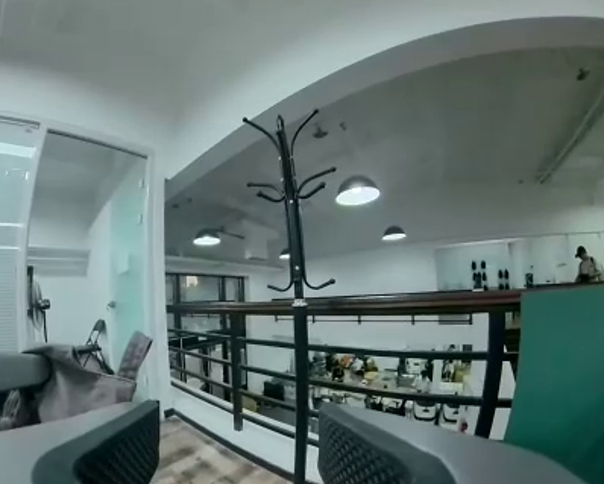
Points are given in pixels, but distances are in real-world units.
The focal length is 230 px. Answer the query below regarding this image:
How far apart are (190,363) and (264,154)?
5.144 m

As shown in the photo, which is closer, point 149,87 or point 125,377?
point 125,377

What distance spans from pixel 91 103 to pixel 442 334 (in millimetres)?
7354

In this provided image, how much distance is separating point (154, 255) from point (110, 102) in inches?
56.00

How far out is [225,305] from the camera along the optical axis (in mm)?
1381

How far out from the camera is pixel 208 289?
6.008 m

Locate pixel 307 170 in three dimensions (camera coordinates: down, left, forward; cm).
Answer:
(-129.7, -12.4, 431.9)

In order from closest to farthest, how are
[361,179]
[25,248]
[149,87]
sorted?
[25,248], [149,87], [361,179]

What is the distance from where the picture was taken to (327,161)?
4132mm

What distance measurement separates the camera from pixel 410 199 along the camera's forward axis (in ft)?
18.404

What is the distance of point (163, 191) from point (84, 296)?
2970mm

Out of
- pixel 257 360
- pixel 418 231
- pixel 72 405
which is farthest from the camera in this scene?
pixel 257 360

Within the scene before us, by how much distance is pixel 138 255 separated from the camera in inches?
61.46

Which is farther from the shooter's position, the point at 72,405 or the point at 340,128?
the point at 340,128

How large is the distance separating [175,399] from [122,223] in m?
1.779

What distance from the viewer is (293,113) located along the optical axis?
1.440 m

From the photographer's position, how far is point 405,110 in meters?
3.092

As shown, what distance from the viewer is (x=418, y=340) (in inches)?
219.58

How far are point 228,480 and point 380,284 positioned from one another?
19.877 ft

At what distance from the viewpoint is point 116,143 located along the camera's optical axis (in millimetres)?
1425

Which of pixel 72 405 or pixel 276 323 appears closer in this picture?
pixel 72 405

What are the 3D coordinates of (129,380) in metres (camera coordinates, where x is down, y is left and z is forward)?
(0.111, 0.137, 0.129)

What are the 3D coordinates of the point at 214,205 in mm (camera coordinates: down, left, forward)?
(-856, 1867, 4859)
